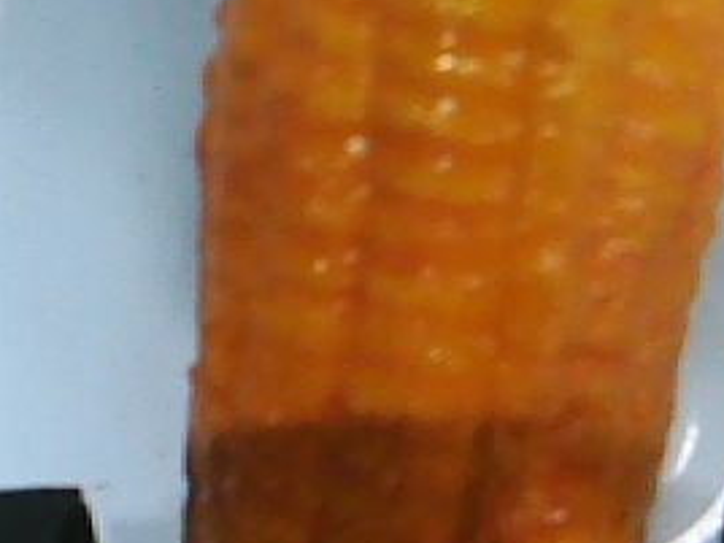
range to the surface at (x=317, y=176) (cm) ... 11
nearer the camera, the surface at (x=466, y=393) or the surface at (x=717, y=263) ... surface at (x=466, y=393)
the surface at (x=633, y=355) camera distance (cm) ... 11
